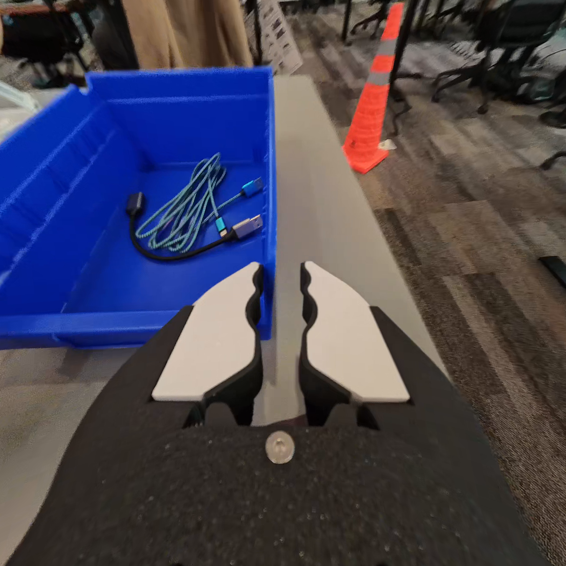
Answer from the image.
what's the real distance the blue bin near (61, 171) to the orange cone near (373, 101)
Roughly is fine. 1.6m
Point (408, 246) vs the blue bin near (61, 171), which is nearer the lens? The blue bin near (61, 171)
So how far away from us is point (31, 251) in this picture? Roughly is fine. 0.2m
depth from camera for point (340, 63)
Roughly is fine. 2.8m
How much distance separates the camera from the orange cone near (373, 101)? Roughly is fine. 1.4m
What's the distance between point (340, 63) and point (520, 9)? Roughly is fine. 1.7m
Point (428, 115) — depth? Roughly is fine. 2.0m
